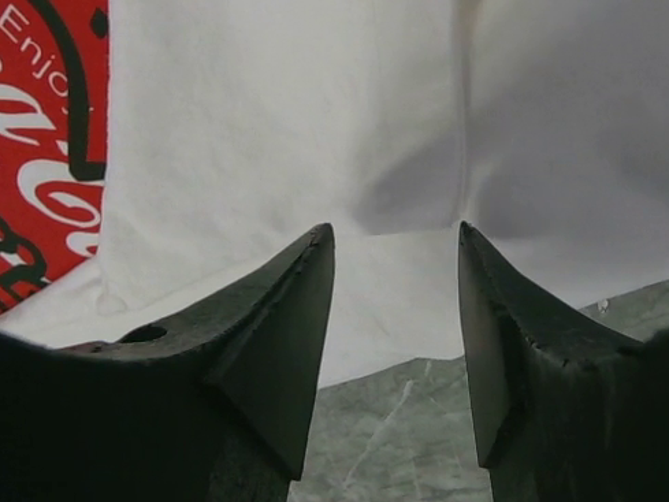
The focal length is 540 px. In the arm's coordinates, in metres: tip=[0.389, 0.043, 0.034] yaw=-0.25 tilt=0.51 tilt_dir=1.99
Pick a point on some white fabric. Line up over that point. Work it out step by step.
White fabric: at (571, 48)
Going straight down, the gripper lands at: (416, 205)
Offset right in the image ≈ 0.039 m
Offset up in the image ≈ 0.052 m
Image right, in the arm's axes = (cos(yaw), sin(yaw)) = (cos(-0.25), sin(-0.25)) = (0.969, -0.247)
Image up, in the arm's axes = (-sin(yaw), cos(yaw)) = (0.247, 0.969)
Move = offset right * image right + offset up * image up = 0.039 * (0.969, -0.247) + 0.052 * (0.247, 0.969) = (0.051, 0.041) m
Goal = tip + move = (0.389, 0.043) + (0.051, 0.041) = (0.440, 0.084) m
Distance to move = sqrt(0.051^2 + 0.041^2) = 0.065 m
Lined up already (within 0.02 m)? 0.065 >= 0.02, so no
